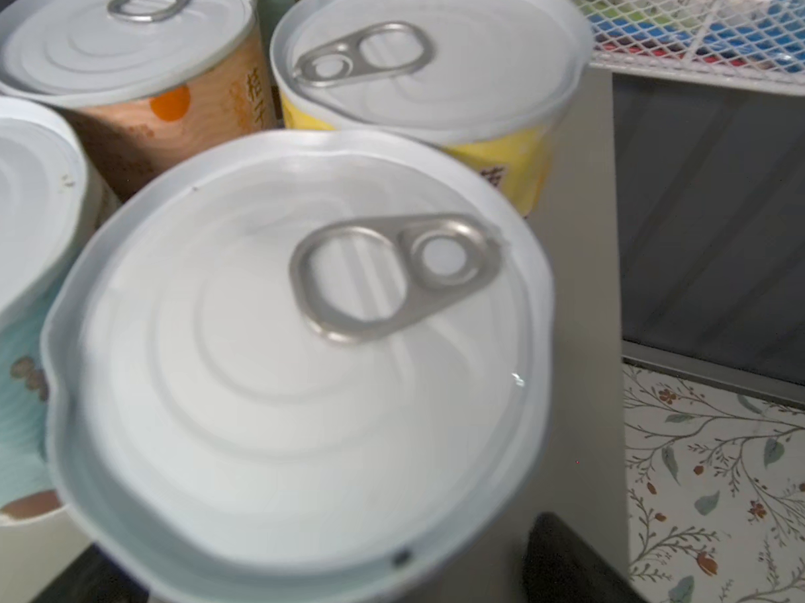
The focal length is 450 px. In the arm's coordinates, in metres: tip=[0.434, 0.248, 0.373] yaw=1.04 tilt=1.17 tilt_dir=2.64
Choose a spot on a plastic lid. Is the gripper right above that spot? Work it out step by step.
Plastic lid: at (60, 53)
Where the gripper would land: (334, 538)
Offset right in the picture ≈ -0.069 m
Offset up in the picture ≈ 0.098 m
Picture right, in the arm's axes = (cos(yaw), sin(yaw)) = (cos(1.04), sin(1.04)) = (0.506, 0.862)
Picture up, in the arm's axes = (-sin(yaw), cos(yaw)) = (-0.862, 0.506)
Move = offset right × picture right + offset up × picture up = -0.069 × (0.506, 0.862) + 0.098 × (-0.862, 0.506) = (-0.119, -0.010) m
New position = tip + move = (0.434, 0.248) + (-0.119, -0.010) = (0.315, 0.238) m
Length of the move = √((-0.119)² + (-0.010)²) = 0.119 m
Lined up (within 0.02 m)? 0.119 ≥ 0.02, so no
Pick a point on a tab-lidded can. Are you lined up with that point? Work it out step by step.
Tab-lidded can: at (439, 53)
Where the gripper would land: (334, 538)
Offset right in the picture ≈ 0.029 m
Offset up in the picture ≈ 0.085 m
Picture right, in the arm's axes = (cos(yaw), sin(yaw)) = (cos(1.04), sin(1.04)) = (0.506, 0.862)
Picture up, in the arm's axes = (-sin(yaw), cos(yaw)) = (-0.862, 0.506)
Move = offset right × picture right + offset up × picture up = 0.029 × (0.506, 0.862) + 0.085 × (-0.862, 0.506) = (-0.059, 0.068) m
New position = tip + move = (0.434, 0.248) + (-0.059, 0.068) = (0.375, 0.316) m
Length of the move = √((-0.059)² + 0.068²) = 0.090 m
Lined up (within 0.02 m)? 0.090 ≥ 0.02, so no
